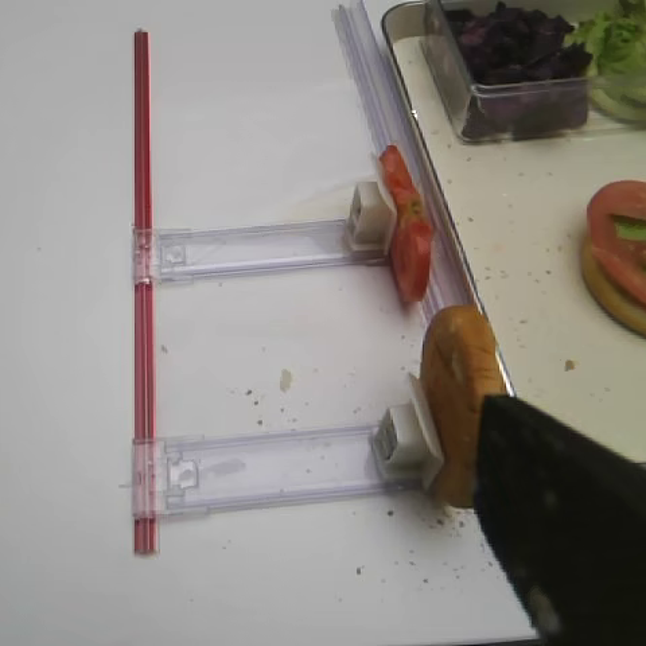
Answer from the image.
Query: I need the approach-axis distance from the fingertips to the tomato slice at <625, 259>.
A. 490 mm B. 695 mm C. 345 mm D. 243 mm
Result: D
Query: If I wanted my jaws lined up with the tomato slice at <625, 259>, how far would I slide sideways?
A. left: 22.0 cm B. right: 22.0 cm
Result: B
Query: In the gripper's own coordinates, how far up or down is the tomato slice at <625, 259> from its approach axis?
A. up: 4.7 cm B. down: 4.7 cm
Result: B
